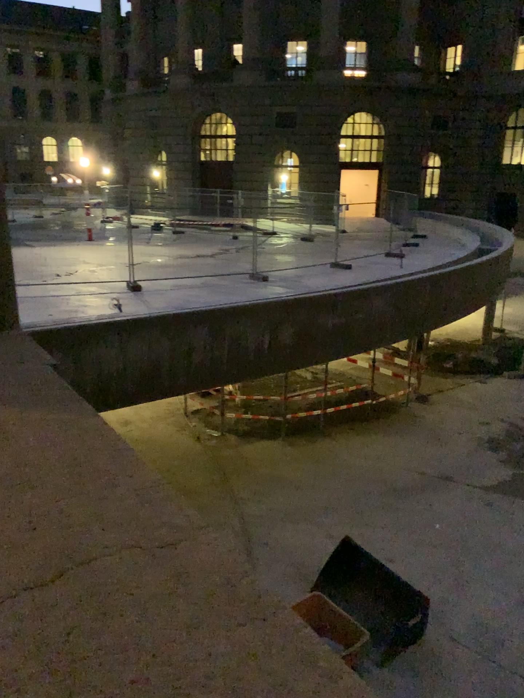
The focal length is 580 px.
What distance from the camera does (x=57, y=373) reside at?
4.79 ft

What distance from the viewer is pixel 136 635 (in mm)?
624

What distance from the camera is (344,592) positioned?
0.70 m

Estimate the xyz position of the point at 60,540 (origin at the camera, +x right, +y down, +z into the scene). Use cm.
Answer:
(-27, 27, 78)

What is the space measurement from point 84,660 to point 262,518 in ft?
1.20

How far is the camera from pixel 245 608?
26.6 inches

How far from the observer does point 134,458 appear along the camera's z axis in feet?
3.39

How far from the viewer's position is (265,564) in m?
0.77

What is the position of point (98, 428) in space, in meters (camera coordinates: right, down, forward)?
(-0.32, 0.17, 1.14)

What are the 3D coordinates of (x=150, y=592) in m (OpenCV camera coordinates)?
(-0.13, 0.30, 0.69)

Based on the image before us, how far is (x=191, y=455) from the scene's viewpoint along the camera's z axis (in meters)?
1.12

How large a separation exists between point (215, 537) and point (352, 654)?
251mm

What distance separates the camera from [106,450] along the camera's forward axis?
41.2 inches

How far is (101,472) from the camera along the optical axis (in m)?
0.96
